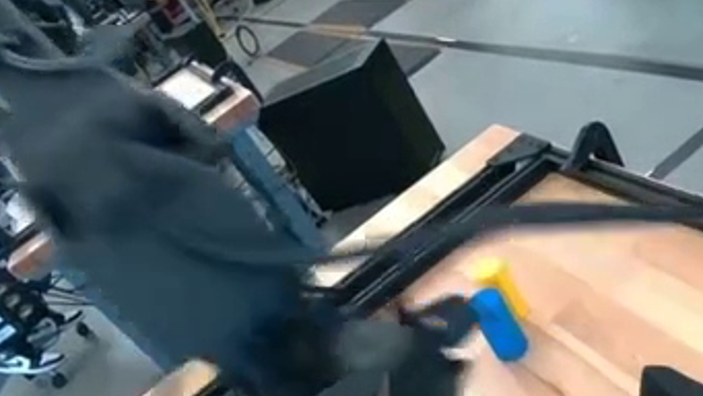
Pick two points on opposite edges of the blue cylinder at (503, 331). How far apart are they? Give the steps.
Physical span ≈ 6.7 cm
Edge pixels: (479, 291), (518, 357)
Span in the image = sqrt((518 - 479)^2 + (357 - 291)^2) = 77 px
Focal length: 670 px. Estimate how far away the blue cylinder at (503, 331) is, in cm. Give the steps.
Distance from the camera = focal length * physical span / span in the image = 670 * 6.7 / 77 = 58.3 cm
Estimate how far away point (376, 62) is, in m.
2.465
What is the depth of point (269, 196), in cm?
229.0
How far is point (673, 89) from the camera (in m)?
2.358
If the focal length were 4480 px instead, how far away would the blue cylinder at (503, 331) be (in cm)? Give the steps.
Distance from the camera = focal length * physical span / span in the image = 4480 * 6.7 / 77 = 389.8 cm
